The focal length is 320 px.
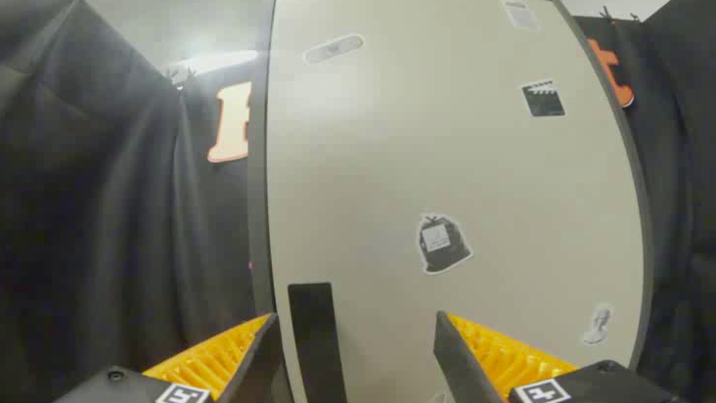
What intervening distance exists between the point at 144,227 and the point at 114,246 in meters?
0.118

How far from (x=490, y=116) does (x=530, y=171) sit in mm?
58

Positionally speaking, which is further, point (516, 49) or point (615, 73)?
point (615, 73)

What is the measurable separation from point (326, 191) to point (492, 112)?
146 mm

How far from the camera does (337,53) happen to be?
24.1 centimetres

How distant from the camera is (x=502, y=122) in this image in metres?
0.225

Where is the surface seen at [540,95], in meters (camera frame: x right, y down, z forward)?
(0.155, -0.102, 0.226)

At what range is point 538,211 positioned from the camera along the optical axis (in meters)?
0.211

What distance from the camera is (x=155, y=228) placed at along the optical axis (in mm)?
739

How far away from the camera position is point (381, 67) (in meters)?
0.237

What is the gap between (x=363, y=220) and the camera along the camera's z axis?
21.6cm

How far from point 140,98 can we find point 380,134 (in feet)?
2.753

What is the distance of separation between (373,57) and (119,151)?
74.9 centimetres

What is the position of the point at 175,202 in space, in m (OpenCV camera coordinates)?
(-0.520, 0.010, 0.811)

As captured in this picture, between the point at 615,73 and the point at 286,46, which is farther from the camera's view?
the point at 615,73

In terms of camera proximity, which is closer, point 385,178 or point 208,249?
point 385,178

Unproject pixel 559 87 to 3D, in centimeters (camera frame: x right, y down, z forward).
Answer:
(17.9, -11.4, 22.7)

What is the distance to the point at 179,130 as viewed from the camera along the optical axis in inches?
35.06

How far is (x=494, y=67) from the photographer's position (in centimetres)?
23.3

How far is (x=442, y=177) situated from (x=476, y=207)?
3.5cm

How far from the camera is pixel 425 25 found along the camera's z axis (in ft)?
0.796
